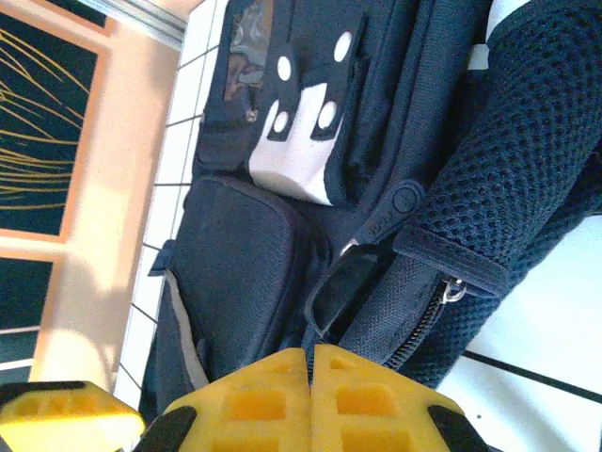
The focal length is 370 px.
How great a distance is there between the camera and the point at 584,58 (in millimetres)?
124

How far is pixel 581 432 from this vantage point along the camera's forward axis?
16.6cm

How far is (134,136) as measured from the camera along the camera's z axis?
0.658 m

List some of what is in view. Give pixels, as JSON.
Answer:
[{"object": "bag", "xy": [344, 286]}]

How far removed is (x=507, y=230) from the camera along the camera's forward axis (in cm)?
12.9

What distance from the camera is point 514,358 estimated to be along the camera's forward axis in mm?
192

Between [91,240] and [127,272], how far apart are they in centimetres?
8.4

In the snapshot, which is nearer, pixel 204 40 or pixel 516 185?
pixel 516 185

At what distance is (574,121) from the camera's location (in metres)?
0.126

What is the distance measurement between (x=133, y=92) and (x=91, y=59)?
76 millimetres

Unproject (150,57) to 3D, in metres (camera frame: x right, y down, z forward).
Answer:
(-0.271, -0.309, 0.663)

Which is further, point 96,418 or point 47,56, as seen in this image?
point 47,56

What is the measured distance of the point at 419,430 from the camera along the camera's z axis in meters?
0.057

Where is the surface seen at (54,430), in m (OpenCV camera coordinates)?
(-0.120, 0.097, 0.179)

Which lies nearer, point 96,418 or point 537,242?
point 537,242

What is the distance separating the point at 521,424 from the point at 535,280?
7.2 cm

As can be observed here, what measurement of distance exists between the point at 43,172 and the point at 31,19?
22.6 centimetres

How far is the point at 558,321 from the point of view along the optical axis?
7.12 inches
